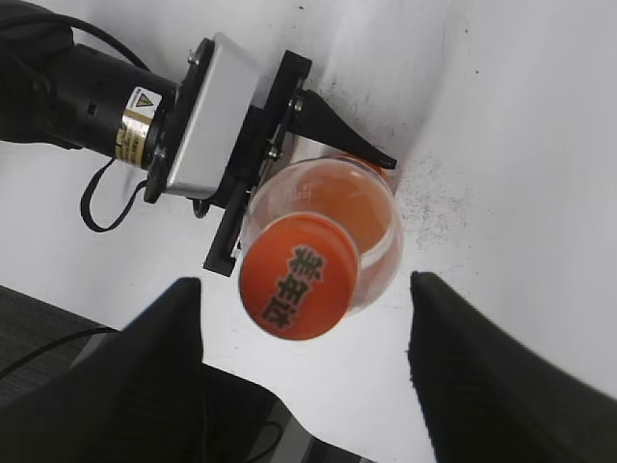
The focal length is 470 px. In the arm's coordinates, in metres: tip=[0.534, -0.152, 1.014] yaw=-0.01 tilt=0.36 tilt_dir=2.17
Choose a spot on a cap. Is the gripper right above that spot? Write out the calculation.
Cap: pixel (297, 275)
Spot straight below the gripper: (306, 312)
Offset right in the image ≈ -0.001 m
Offset up in the image ≈ 0.012 m
Image right, in the arm's axes = (cos(yaw), sin(yaw)) = (cos(-0.01), sin(-0.01)) = (1.000, -0.010)
Image up, in the arm's axes = (-sin(yaw), cos(yaw)) = (0.010, 1.000)
Move = offset right × image right + offset up × image up = -0.001 × (1.000, -0.010) + 0.012 × (0.010, 1.000) = (-0.001, 0.012) m
New position = tip + move = (0.534, -0.152) + (-0.001, 0.012) = (0.533, -0.140) m
Length of the move = √((-0.001)² + 0.012²) = 0.012 m
Lined up (within 0.02 m)? 0.012 < 0.02, so yes
